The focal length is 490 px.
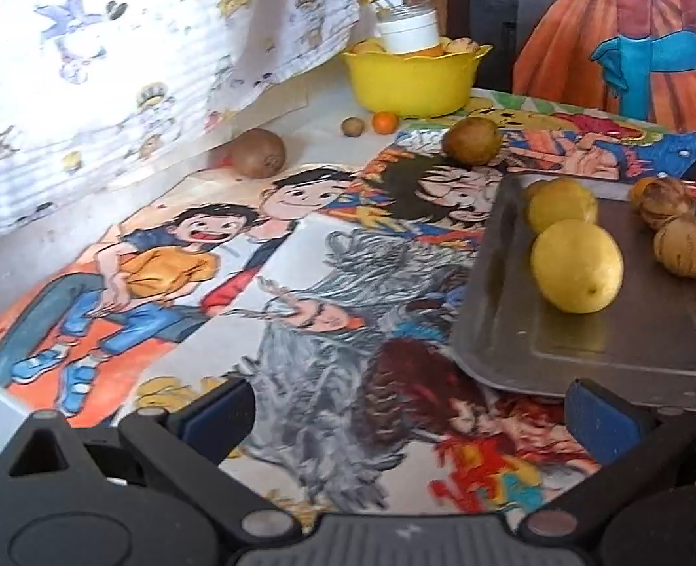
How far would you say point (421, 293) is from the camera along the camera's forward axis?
0.304 m

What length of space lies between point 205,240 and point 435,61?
37.8cm

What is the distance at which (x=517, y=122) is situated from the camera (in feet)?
2.127

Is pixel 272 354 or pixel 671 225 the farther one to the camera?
pixel 671 225

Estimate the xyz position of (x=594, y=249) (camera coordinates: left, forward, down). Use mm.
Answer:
(-141, 254, -18)

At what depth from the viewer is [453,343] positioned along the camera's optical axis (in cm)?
24.9

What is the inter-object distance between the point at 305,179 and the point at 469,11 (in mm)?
669

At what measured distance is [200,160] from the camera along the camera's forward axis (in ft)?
1.580

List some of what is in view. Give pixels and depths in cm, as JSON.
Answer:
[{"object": "rectangular grey metal tray", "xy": [655, 335], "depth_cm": 25.4}, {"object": "yellow plastic bowl", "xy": [414, 82], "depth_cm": 59.2}, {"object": "cartoon-printed table covering", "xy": [302, 308], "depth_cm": 30.0}]

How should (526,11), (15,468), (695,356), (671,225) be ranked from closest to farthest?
(15,468), (695,356), (671,225), (526,11)

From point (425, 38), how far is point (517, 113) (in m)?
0.189

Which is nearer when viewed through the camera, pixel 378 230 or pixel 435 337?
pixel 435 337

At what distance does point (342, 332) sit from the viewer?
0.277 metres

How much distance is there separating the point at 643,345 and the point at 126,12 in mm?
404

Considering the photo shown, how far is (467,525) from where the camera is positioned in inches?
2.23

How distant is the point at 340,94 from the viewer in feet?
2.352

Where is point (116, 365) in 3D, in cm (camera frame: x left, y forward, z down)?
(13.2, 25.2, 4.7)

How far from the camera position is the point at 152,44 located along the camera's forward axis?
12.10 inches
